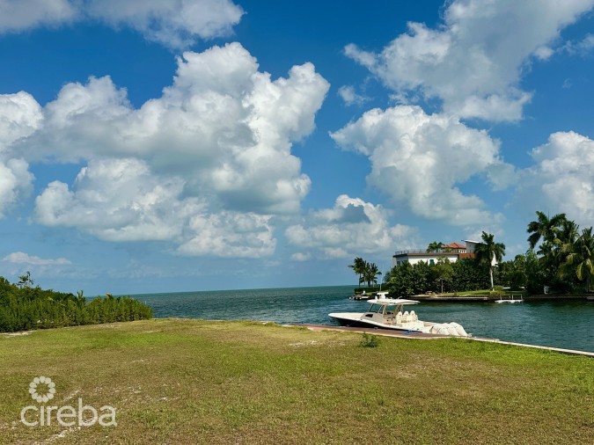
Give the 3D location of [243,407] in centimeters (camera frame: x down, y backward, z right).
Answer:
(448, -1080, -130)

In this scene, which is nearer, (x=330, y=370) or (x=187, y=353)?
(x=330, y=370)

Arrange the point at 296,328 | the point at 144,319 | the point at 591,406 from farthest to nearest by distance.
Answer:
the point at 144,319 > the point at 296,328 > the point at 591,406

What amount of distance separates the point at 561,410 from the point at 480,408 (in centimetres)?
169

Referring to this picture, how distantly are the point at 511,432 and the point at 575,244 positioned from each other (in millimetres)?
81558

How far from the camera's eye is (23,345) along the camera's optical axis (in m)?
24.0

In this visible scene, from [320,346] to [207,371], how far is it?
648 centimetres

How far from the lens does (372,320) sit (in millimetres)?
34094

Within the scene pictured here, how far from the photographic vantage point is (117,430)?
9.55 metres

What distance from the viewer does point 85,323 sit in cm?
3669

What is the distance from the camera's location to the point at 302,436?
29.2 ft

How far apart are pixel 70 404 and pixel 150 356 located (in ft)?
24.2

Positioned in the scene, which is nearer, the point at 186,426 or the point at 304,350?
the point at 186,426

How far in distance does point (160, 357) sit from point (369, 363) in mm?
8652

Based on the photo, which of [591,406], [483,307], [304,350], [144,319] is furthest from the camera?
[483,307]

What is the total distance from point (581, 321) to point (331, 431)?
42.6 meters

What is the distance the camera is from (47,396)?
41.1 ft

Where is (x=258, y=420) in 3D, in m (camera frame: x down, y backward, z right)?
(4.38, -9.86, -0.85)

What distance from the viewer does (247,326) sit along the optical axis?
31.2 meters

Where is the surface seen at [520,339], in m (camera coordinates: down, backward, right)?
(8.65, -33.16, 16.58)

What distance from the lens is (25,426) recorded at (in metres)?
9.91

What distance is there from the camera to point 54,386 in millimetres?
13445

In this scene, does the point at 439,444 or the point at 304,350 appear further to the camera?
the point at 304,350
